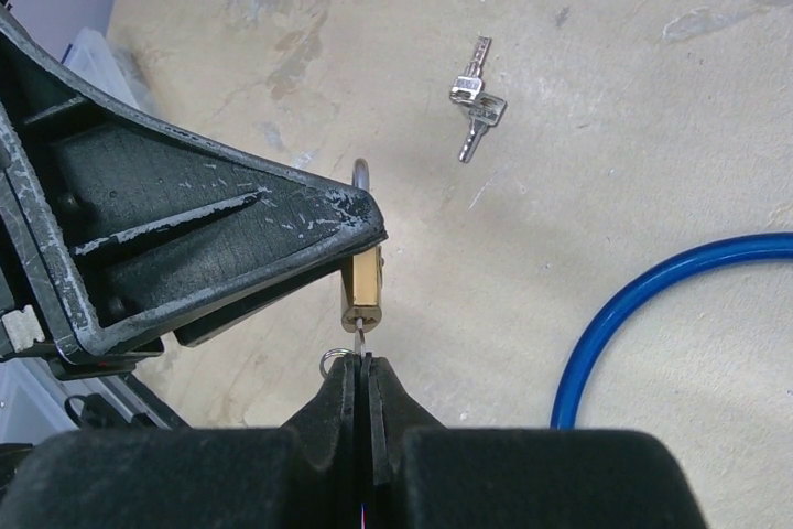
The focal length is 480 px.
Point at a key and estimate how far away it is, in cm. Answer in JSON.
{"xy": [469, 85], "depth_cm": 28.5}
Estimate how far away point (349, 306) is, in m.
0.142
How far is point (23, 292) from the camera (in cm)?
11.3
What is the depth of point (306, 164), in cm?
35.5
